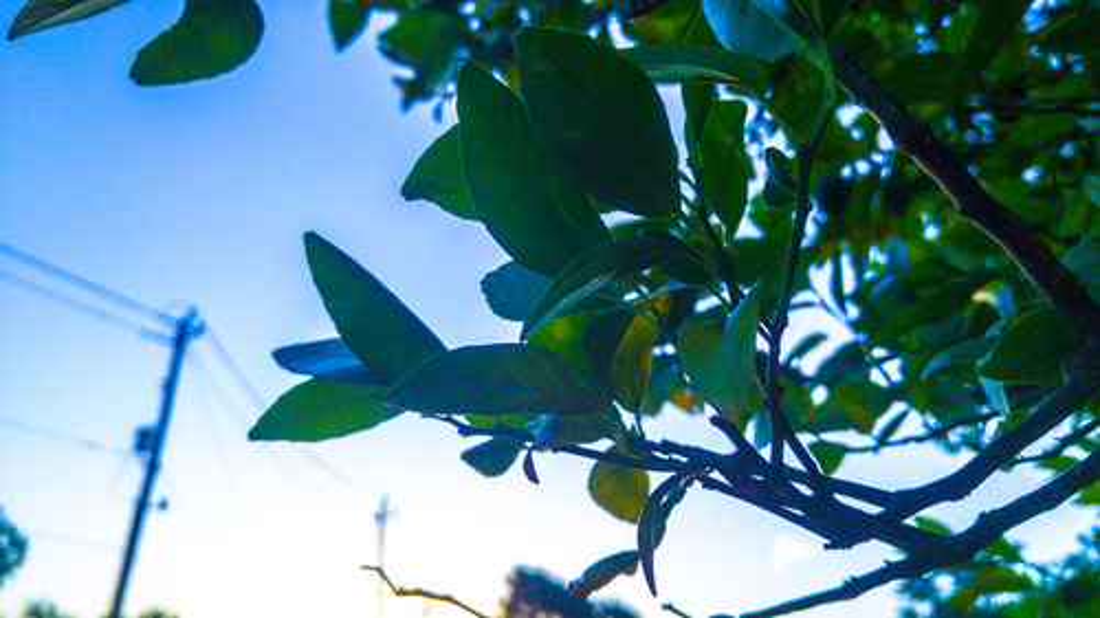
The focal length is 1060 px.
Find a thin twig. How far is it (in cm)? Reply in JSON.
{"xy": [927, 436], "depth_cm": 59.1}
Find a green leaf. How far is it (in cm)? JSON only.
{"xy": [498, 383], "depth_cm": 35.7}
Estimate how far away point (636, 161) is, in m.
0.353
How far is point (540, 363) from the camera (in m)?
0.361
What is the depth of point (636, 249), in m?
0.337
